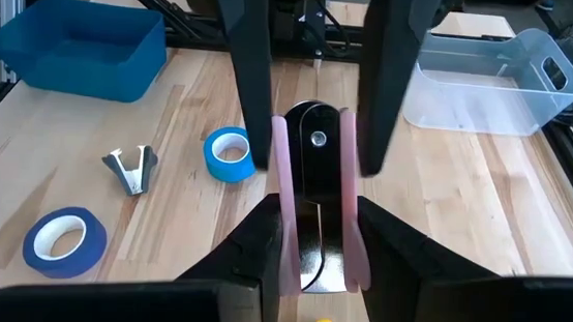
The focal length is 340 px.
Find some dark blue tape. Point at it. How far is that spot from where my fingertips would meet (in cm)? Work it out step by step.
Where the fingertips would meet: pixel (321, 208), depth ≈ 10.9 cm
Dark blue tape: pixel (65, 268), depth ≈ 29.3 cm
Ahead = object depth - fingertip depth = 29.3 - 10.9 = 18.4 cm
Right of the fingertips ≈ -20.8 cm
Down from the fingertips ≈ 8.5 cm
Straight-line distance = √(ahead² + right² + down²) = √(18.4² + (-20.8)² + 8.5²) = 29.0 cm
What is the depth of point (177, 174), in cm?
38.2
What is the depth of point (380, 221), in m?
0.08
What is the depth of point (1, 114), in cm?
42.5
